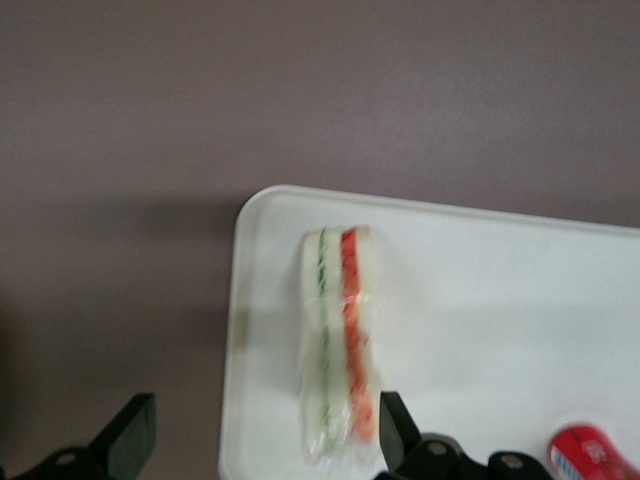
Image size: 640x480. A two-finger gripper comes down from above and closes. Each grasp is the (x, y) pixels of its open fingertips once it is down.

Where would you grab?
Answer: [[276, 388], [401, 393]]

